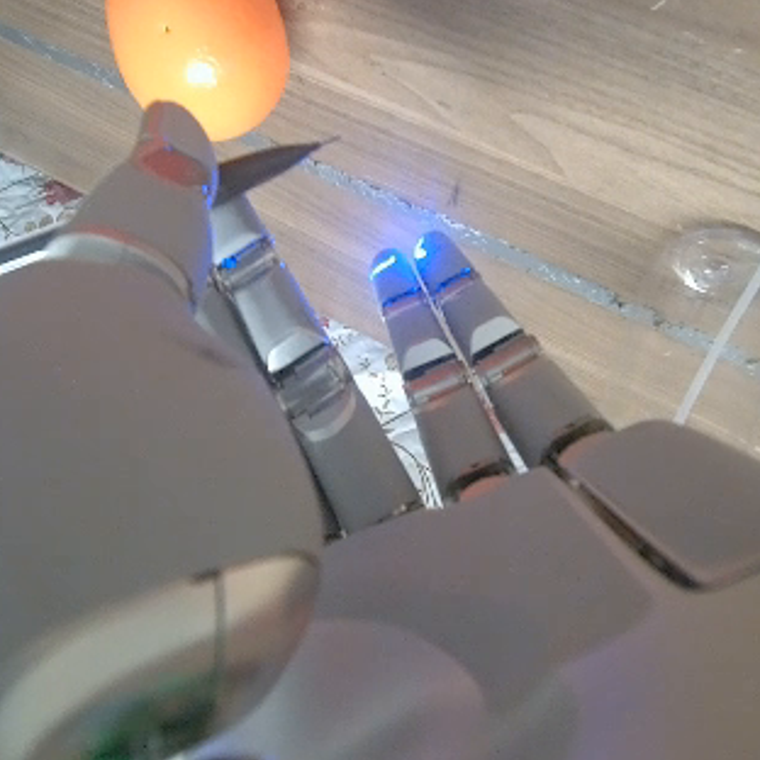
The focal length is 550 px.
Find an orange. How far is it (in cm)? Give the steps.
Pixel: (193, 18)
Opposite edges: (115, 50), (280, 17)
Apparent size = √((280 - 115)² + (50 - 17)²) = 168 px
Physical size ≈ 6.9 cm
Distance = focal length × physical size / apparent size = 550 × 6.9 / 168 = 22.6 cm
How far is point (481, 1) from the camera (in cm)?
20.5
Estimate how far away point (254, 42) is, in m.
0.226
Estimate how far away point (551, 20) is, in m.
0.199
